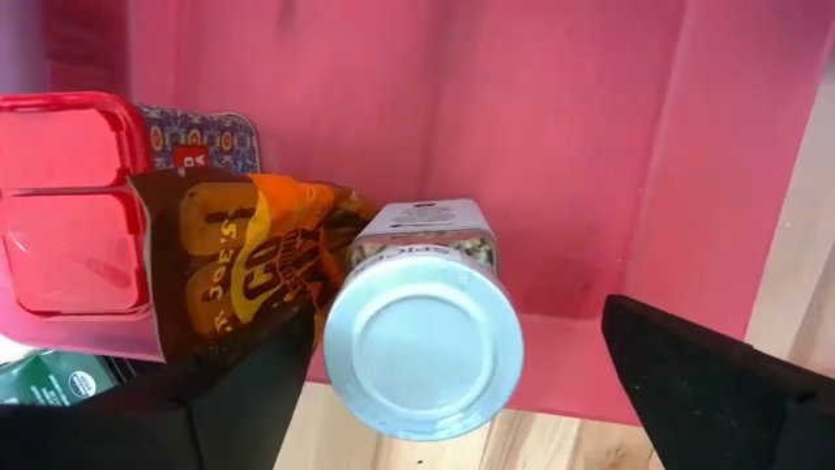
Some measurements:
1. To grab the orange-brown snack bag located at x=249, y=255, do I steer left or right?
left
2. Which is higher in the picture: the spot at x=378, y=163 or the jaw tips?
the spot at x=378, y=163
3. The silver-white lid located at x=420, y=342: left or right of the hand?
left
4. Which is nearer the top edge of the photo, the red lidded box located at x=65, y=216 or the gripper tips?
the red lidded box located at x=65, y=216
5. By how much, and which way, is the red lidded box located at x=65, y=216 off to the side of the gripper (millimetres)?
left: 109 millimetres
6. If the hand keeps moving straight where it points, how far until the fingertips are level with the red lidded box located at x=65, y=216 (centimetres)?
1.4 centimetres
